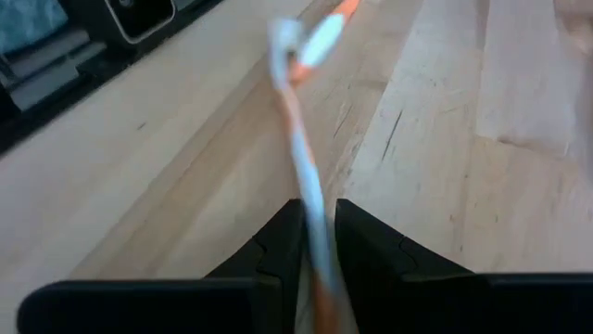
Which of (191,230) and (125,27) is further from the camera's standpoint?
(125,27)

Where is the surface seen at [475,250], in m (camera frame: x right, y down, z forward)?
(0.060, 0.029, 0.099)

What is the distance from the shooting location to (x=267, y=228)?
0.269 feet

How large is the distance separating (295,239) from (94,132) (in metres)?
0.114

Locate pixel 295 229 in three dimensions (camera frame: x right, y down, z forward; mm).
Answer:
(0, 18, 82)

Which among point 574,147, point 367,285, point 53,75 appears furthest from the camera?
point 53,75

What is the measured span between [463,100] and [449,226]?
0.072 metres

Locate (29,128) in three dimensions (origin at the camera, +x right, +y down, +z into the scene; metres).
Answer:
(-0.121, -0.016, 0.135)

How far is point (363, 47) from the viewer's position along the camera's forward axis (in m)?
0.174

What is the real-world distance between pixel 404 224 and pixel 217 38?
0.153 meters

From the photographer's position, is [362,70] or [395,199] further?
[362,70]

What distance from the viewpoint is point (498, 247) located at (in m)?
0.100

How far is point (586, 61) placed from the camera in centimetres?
16.5

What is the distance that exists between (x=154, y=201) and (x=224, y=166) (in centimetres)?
2.9

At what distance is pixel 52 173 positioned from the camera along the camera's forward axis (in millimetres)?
121

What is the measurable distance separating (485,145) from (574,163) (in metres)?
0.034

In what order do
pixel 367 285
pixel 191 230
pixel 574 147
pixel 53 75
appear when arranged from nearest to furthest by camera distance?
pixel 367 285 < pixel 191 230 < pixel 574 147 < pixel 53 75

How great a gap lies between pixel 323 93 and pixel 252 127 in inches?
1.59

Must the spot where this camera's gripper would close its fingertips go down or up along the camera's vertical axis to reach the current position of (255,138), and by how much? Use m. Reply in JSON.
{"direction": "up", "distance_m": 0.030}

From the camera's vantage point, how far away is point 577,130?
133mm

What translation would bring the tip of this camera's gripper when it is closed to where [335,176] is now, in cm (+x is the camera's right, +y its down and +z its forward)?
(0.5, -1.4, 0.9)

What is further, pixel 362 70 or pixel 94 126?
pixel 362 70

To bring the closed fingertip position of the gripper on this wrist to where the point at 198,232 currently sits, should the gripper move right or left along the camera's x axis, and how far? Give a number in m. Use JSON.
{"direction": "left", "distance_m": 0.044}

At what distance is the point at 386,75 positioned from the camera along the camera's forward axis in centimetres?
15.8

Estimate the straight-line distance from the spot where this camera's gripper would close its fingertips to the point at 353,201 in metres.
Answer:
0.012

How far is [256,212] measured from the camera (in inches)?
4.29

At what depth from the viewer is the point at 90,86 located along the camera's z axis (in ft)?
0.504
